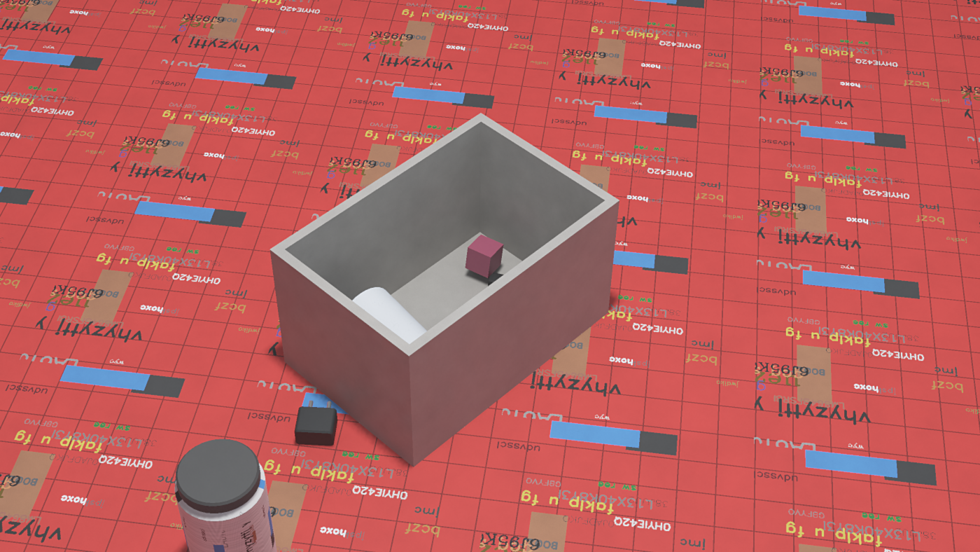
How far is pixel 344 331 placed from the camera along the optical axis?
4.753 feet

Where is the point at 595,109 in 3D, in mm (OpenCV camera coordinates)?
(135, -213, 1899)

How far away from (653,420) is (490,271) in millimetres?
259

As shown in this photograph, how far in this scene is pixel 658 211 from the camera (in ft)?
5.80

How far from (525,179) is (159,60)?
0.61 meters

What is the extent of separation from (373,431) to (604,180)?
472mm

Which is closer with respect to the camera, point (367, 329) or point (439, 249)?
point (367, 329)

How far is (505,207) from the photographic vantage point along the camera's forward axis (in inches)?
65.64

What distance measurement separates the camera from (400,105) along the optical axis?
6.233 feet

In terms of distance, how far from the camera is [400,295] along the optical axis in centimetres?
166.0

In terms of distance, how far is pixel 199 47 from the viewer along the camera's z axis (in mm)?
1980

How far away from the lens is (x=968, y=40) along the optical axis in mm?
2010

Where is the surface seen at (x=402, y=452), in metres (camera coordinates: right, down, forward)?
(-0.088, 0.178, 1.497)

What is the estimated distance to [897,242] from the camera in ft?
5.69

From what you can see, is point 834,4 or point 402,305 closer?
point 402,305

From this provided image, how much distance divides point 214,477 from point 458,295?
43.6 centimetres

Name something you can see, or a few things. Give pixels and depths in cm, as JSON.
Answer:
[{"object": "block", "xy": [484, 256], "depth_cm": 164.8}, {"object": "jar", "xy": [224, 499], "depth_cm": 129.5}]

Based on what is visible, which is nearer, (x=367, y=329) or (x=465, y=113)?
(x=367, y=329)
